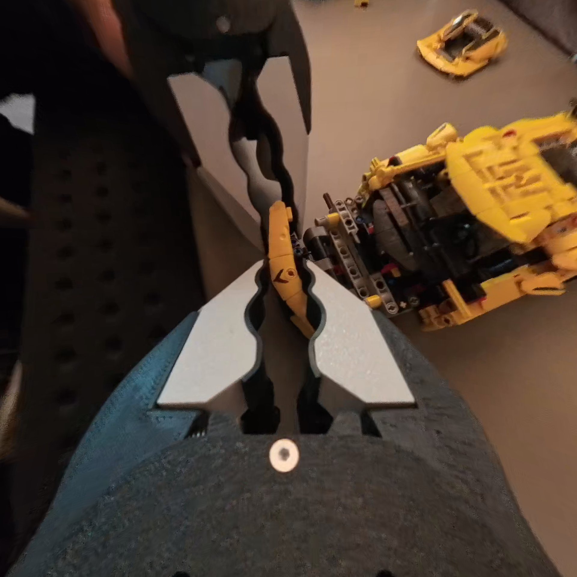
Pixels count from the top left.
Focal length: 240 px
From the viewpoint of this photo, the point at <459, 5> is 329mm away.
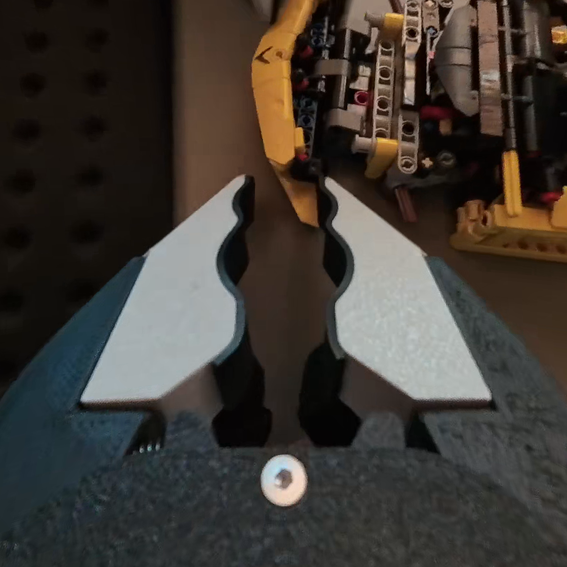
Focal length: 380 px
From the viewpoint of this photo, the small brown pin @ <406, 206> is 155mm away.
